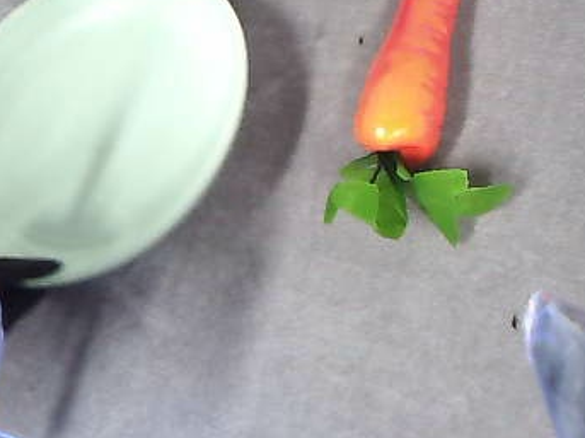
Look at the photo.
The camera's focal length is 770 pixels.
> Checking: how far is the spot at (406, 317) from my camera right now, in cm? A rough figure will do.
Roughly 37 centimetres.
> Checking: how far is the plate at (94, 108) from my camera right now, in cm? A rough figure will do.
Roughly 44 centimetres.
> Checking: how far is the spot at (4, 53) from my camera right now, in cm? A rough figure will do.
Roughly 45 centimetres.
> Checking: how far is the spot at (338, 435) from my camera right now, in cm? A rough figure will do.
Roughly 37 centimetres.
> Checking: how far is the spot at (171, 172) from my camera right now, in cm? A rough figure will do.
Roughly 41 centimetres.
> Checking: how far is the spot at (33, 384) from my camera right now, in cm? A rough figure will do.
Roughly 42 centimetres.
